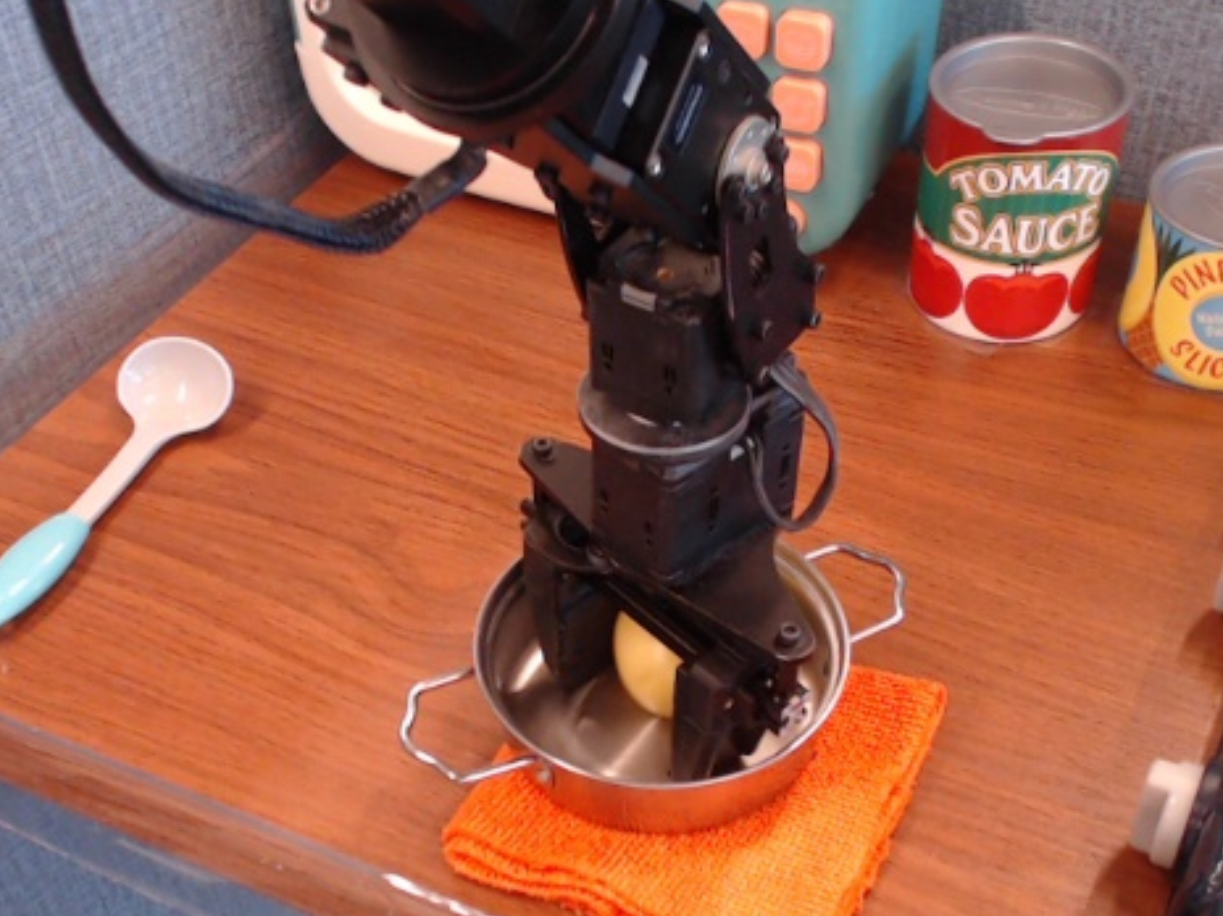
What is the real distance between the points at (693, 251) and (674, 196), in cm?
5.4
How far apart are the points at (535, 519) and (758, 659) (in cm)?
7.8
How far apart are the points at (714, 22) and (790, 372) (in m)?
0.11
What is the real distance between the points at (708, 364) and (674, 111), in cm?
7.2
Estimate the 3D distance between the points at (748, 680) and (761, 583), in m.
0.02
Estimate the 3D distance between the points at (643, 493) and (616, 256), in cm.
5.6
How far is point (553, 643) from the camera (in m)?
0.44
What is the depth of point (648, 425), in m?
0.36
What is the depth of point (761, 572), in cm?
39.1
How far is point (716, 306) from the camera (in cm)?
33.9
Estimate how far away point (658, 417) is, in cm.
35.7
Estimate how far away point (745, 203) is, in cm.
31.3
